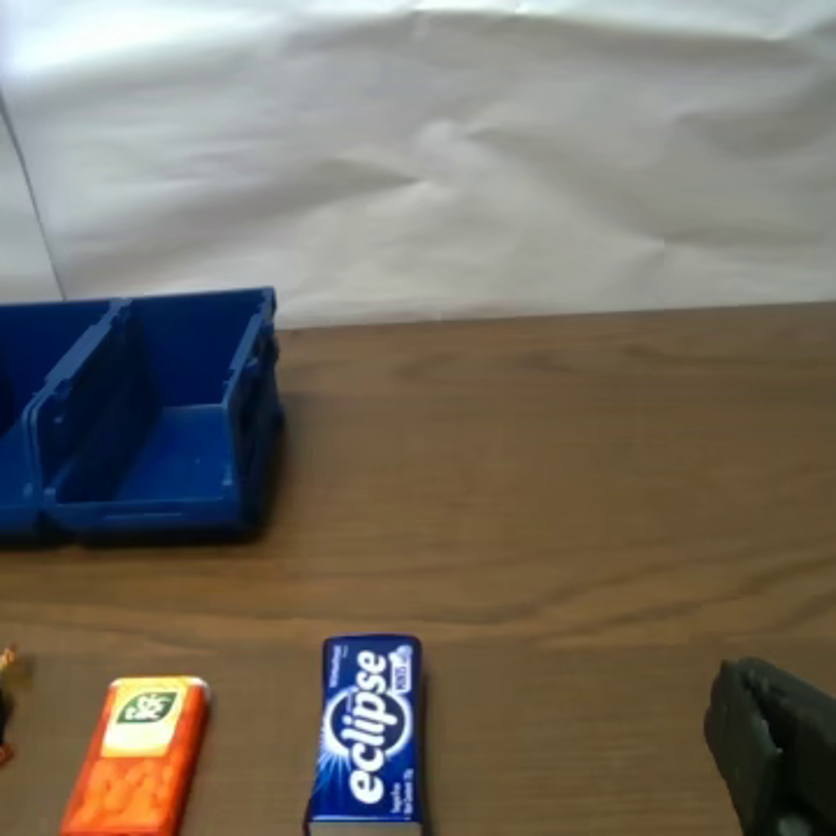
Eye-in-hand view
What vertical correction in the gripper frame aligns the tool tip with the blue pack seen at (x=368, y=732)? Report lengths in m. down 0.136 meters
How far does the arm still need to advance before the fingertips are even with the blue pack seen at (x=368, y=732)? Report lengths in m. around 0.101 meters
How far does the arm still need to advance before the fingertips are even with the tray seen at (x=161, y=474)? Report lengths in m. around 0.304 meters
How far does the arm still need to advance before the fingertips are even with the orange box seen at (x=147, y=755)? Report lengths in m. around 0.106 meters
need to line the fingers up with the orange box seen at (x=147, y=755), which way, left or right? left
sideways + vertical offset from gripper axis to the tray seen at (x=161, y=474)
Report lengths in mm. left 124 millimeters; down 163 millimeters
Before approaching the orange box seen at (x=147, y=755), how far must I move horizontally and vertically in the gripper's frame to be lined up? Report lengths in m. left 0.078 meters; down 0.156 meters
